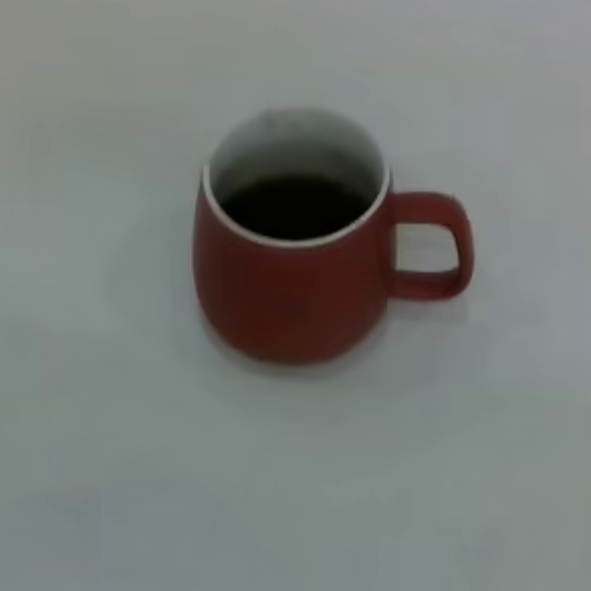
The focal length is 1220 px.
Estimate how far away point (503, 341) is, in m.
0.59
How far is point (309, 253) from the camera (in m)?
0.51
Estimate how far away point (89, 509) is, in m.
0.55
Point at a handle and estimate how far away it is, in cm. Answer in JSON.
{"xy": [410, 208], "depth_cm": 54.6}
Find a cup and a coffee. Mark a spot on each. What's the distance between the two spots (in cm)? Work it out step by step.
Cup: pixel (299, 275), depth: about 51.9 cm
Coffee: pixel (285, 208), depth: about 57.0 cm
Difference in the image plane: about 3.8 cm
Depth difference = 57.0 - 51.9 = 5.1 cm
Straight-line distance = sqrt(difference in the image plane^2 + depth difference^2) = sqrt(3.8^2 + 5.1^2) = 6.4 cm
